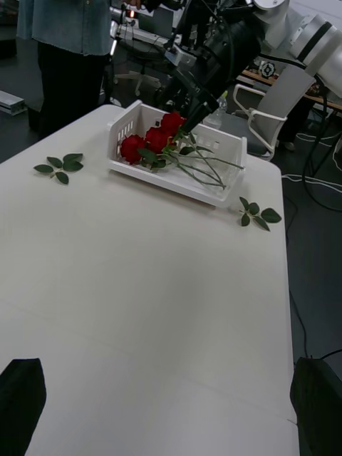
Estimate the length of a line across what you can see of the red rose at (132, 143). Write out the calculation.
Real size ≈ 7.5 cm
Edge pixels: (127, 161), (136, 134)
Apparent size = sqrt((136 - 127)^2 + (161 - 134)^2) = 28 px
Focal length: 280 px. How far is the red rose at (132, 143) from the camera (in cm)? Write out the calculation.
Distance = focal length * real size / apparent size = 280 * 7.5 / 28 = 75.0 cm
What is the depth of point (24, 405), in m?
0.088
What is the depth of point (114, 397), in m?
0.370
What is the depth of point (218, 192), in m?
0.793
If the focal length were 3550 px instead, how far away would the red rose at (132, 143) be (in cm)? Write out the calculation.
Distance = focal length * real size / apparent size = 3550 * 7.5 / 28 = 950.9 cm
